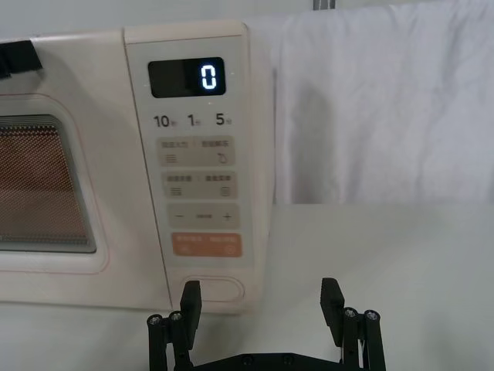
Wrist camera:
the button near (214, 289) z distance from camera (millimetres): 270
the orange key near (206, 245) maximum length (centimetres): 5.9
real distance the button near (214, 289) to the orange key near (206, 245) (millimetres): 46
